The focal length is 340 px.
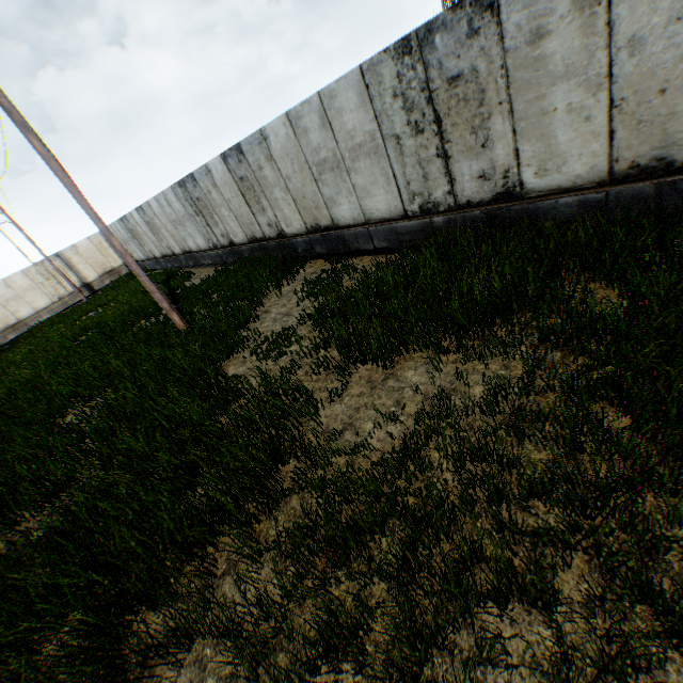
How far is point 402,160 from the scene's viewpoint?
22.7ft

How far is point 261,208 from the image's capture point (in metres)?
11.1

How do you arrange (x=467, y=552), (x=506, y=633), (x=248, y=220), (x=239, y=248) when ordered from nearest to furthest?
(x=506, y=633), (x=467, y=552), (x=248, y=220), (x=239, y=248)

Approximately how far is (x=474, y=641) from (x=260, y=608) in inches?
68.7

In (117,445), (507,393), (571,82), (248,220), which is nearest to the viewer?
(507,393)

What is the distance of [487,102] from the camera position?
17.7 ft

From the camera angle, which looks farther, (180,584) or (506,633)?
(180,584)

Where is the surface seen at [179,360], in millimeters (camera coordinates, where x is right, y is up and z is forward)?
(-3791, -438, 8008)

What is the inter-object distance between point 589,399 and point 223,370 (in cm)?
605

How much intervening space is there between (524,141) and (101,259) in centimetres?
3177

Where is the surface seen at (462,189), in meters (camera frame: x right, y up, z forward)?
(2.31, 2.90, 6.52)

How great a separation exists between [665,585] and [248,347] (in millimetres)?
6853

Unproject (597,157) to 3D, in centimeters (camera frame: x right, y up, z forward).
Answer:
(372, 268, 497)

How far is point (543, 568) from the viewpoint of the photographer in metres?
2.56

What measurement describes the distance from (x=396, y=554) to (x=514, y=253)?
16.0 ft

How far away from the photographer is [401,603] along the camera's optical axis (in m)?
2.50

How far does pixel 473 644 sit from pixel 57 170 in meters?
10.6

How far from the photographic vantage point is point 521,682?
2.16 metres

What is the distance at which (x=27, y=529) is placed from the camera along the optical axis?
5.32 meters

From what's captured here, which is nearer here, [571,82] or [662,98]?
[662,98]

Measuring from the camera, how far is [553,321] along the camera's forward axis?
4.12 metres

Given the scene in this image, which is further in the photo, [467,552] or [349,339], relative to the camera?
[349,339]

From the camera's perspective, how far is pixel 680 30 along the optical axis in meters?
3.82
